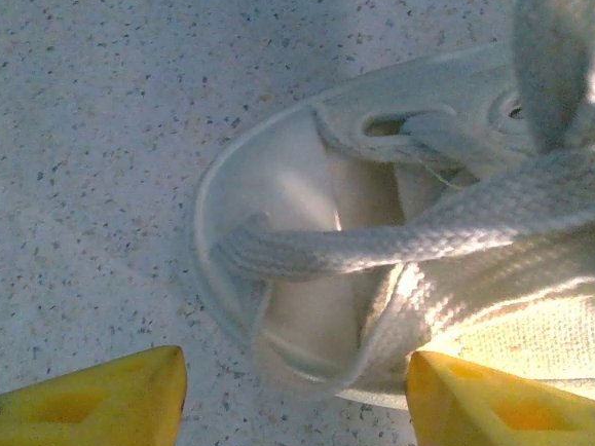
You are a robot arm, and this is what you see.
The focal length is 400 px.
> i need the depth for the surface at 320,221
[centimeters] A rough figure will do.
Looks like 10 cm.
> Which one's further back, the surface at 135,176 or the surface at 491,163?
The surface at 135,176 lies farther out.
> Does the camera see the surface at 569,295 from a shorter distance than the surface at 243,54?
Yep
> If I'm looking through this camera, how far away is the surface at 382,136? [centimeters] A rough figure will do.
Roughly 9 cm.
